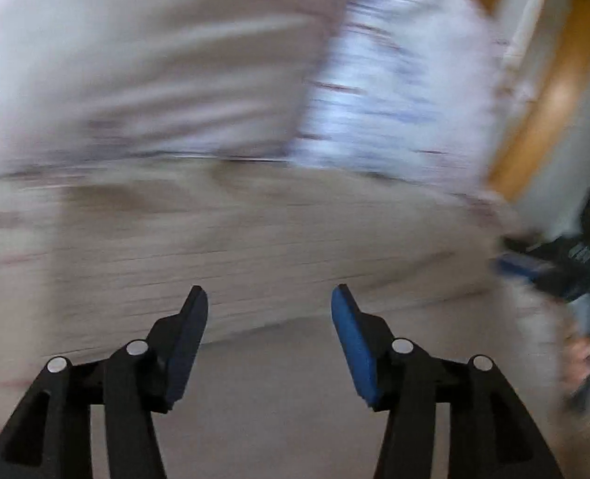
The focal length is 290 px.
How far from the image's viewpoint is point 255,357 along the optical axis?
16.6cm

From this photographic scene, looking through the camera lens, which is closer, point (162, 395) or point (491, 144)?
point (162, 395)

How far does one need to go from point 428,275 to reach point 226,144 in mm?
248

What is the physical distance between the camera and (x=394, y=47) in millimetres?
288

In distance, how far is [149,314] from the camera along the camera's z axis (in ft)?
0.517

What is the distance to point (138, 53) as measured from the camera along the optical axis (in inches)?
6.28

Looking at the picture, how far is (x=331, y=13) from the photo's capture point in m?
0.251

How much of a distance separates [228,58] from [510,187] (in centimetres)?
176.0

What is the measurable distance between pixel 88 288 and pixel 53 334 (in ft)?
0.133

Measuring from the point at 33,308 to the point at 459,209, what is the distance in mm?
555

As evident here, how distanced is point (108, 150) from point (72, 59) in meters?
0.098

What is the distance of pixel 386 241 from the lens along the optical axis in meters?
0.292

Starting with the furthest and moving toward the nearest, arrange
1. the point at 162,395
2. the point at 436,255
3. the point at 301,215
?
the point at 436,255 > the point at 301,215 > the point at 162,395

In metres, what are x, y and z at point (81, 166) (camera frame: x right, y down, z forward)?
(-0.200, -0.067, 0.211)

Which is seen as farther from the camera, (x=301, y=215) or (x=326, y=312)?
(x=301, y=215)

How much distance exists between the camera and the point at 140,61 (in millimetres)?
165

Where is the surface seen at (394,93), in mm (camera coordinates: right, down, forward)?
(127, -179, 310)

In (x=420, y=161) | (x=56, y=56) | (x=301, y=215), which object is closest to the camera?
(x=56, y=56)

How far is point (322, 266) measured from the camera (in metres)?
0.238

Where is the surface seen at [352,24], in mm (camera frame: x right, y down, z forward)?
(76, -255, 268)

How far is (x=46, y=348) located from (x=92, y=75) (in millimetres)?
195

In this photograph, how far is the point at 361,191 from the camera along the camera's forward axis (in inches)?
13.35

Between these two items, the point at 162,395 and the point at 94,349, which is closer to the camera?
the point at 162,395
